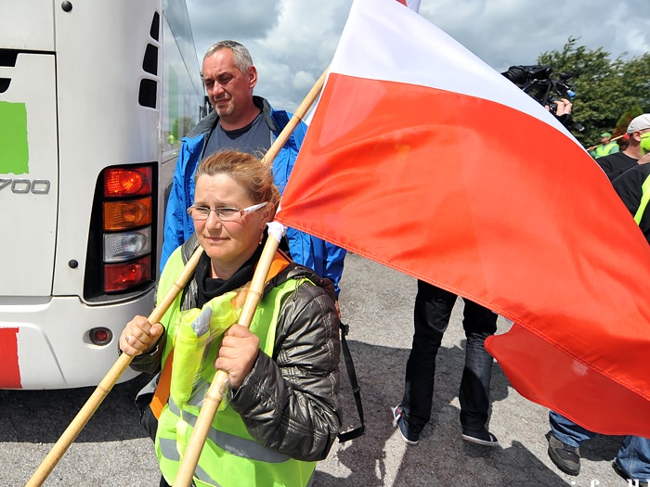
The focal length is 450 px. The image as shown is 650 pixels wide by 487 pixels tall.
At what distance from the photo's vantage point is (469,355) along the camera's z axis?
9.97ft

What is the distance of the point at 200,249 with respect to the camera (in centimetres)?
148

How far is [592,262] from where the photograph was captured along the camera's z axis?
51.4 inches

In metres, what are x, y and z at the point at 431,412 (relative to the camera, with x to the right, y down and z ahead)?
(0.76, 1.22, 3.24)

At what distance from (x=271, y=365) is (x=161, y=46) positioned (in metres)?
1.96

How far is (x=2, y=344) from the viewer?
2126 mm

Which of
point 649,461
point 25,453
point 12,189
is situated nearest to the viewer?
point 12,189

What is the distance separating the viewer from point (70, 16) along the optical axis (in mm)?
1882

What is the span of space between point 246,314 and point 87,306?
1.41 meters

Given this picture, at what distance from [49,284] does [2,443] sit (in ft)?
3.69

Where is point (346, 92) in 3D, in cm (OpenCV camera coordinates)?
(7, -50, 151)

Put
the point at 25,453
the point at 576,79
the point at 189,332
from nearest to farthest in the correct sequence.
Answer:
the point at 189,332 < the point at 25,453 < the point at 576,79

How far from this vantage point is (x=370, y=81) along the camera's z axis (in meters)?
1.52

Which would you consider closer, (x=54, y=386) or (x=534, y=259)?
(x=534, y=259)

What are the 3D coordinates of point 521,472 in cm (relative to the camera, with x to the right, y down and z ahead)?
(121, 142, 281)

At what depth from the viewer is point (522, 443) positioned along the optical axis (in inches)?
123

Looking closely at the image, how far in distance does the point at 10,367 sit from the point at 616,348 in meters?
2.56

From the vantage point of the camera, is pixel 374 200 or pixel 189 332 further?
pixel 374 200

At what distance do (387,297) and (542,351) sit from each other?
3908 millimetres

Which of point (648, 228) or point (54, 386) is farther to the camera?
point (648, 228)

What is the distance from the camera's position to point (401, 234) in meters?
1.38

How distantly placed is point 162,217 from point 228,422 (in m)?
1.55

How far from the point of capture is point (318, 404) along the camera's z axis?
125cm
